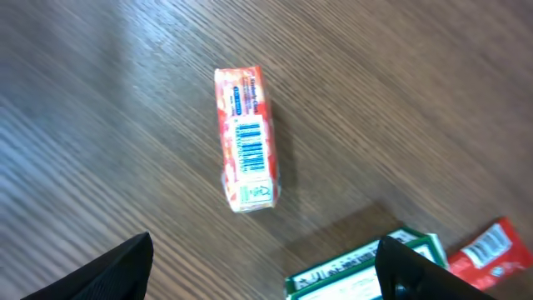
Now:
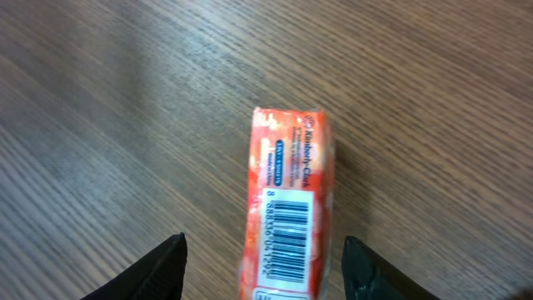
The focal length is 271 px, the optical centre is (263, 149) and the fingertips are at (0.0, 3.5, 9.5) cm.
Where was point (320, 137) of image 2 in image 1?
[259, 81]
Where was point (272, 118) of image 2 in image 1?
[228, 74]
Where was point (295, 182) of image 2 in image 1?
[249, 110]
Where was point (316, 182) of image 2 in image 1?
[262, 108]
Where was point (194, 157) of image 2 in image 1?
[163, 106]
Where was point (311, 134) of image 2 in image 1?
[254, 80]
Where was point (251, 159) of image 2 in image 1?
[218, 102]
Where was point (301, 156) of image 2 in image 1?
[250, 94]
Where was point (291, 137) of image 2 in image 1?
[242, 84]
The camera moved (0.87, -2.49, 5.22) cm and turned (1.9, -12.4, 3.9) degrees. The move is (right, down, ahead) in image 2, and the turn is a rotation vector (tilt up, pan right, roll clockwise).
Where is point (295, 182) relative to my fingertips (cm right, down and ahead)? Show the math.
Match in image 1: (249, 110)
Lens distortion: small
Without the rotation = (249, 110) rotated by (-1.9, 12.4, -3.9) degrees = (306, 118)
Shift in y = 118 - 182 = -64 px
Pixels from centre = 118 - 149 = -31 px
Depth = (focal length * move down - pixels from centre * move ahead) / shift = (271 * (-2.49) - (-31) * 5.22) / (-64) = (-674.79 - (-161.82)) / (-64) = -512.97 / (-64) = 8.0 cm
Right of the camera = (x - centre x) * depth / focal length = (295 - 263) * 8.0 / 271 = 0.9 cm
Down from the camera = (y - centre y) * depth / focal length = (182 - 149) * 8.0 / 271 = 1.0 cm
Offset = (right, down, depth) - fingertips = (0.9, 1.0, 8.0) - (0.0, 3.5, 9.5) = (0.9, -2.5, -1.5) cm
Between the fingers? no
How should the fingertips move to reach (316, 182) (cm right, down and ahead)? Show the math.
Match in image 1: (262, 108)
Lens distortion: small
Without the rotation = (262, 108) rotated by (-1.9, 12.4, -3.9) degrees = (319, 115)
Shift in y = 115 - 182 = -67 px
Pixels from centre = 115 - 149 = -34 px
Depth = (focal length * move down - pixels from centre * move ahead) / shift = (271 * (-2.49) - (-34) * 5.22) / (-67) = (-674.79 - (-177.48)) / (-67) = -497.31 / (-67) = 7.4 cm
Right of the camera = (x - centre x) * depth / focal length = (316 - 263) * 7.4 / 271 = 1.4 cm
Down from the camera = (y - centre y) * depth / focal length = (182 - 149) * 7.4 / 271 = 0.9 cm
Offset = (right, down, depth) - fingertips = (1.4, 0.9, 7.4) - (0.0, 3.5, 9.5) = (1.4, -2.6, -2.1) cm
Between the fingers? no
